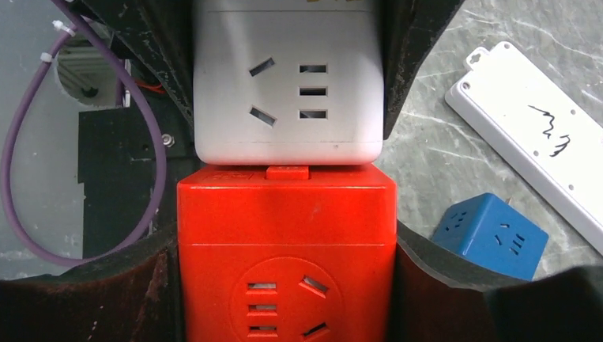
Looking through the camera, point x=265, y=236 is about 3.5 inches away.
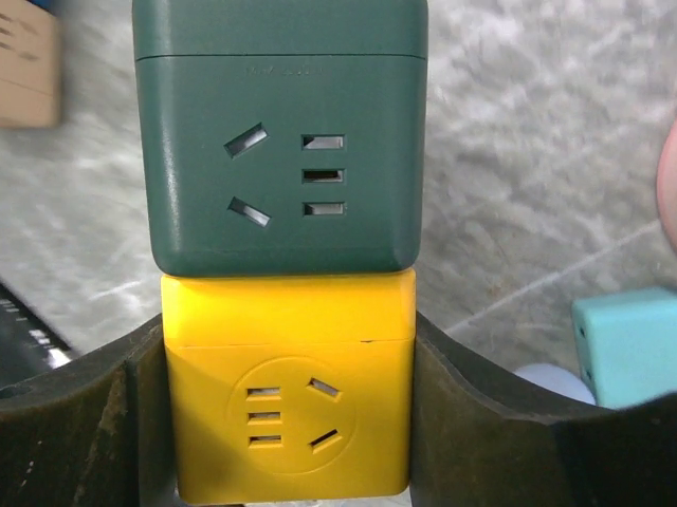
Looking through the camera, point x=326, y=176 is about 3.6 inches away.
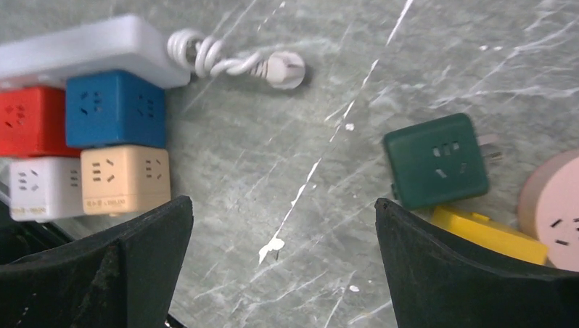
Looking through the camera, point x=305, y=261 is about 11.3 inches away.
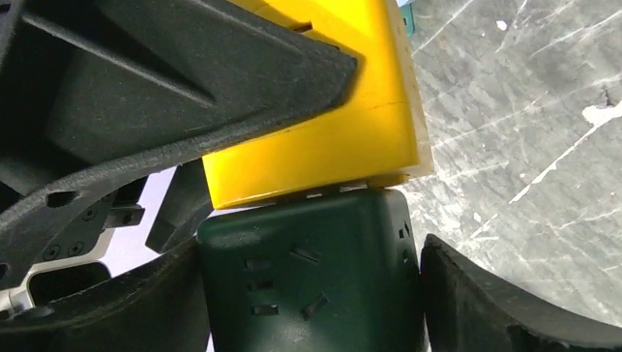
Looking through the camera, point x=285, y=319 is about 4.3 inches away.
